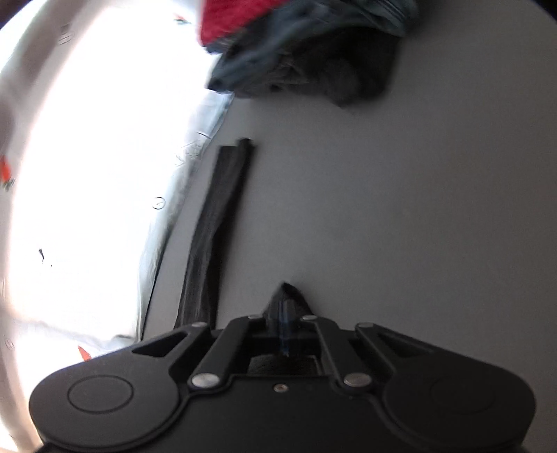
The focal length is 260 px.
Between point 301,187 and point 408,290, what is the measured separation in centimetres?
14.9

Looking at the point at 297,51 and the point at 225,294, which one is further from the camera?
the point at 225,294

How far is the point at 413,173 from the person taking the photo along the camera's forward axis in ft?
0.565

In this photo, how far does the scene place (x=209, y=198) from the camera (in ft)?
1.333

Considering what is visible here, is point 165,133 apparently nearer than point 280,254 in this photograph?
No

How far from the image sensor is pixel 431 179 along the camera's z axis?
16.0 centimetres

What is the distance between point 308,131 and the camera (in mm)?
273

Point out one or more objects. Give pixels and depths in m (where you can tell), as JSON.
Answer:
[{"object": "black ribbed sleeve cuff", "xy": [289, 296]}, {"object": "bright white sheet", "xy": [87, 157], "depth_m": 0.384}]

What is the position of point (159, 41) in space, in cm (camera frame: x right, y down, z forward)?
(-25.8, -41.0, 37.0)

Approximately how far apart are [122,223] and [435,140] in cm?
56.1

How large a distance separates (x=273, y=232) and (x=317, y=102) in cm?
16.4

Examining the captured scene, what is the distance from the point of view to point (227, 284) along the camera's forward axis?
0.317 m

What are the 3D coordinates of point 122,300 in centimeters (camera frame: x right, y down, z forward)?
(-38.5, 14.3, 51.6)

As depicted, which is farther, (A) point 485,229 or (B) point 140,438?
(A) point 485,229

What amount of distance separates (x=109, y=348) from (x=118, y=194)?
15.56 inches

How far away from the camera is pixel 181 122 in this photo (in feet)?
1.591

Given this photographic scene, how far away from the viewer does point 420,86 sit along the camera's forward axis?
17.7 centimetres

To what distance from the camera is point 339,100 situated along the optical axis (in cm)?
23.3
